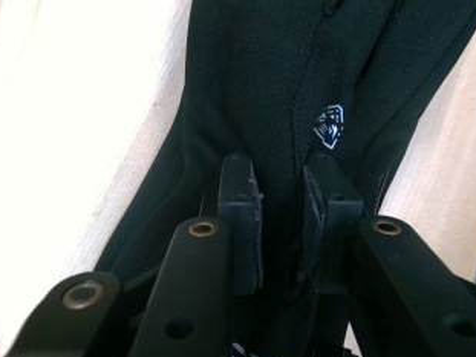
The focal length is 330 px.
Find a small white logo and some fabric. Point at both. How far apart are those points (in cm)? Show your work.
Small white logo: pixel (328, 127), depth ≈ 10.2 cm
Fabric: pixel (296, 75), depth ≈ 9.2 cm
Offset in the image plane ≈ 1.7 cm
Depth offset = 10.2 − 9.2 = 1.0 cm
Straight-line distance = √(offset in the image plane² + depth offset²) = √(1.7² + 1.0²) = 2.0 cm
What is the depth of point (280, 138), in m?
0.098
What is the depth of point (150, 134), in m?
0.142
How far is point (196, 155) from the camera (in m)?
0.111
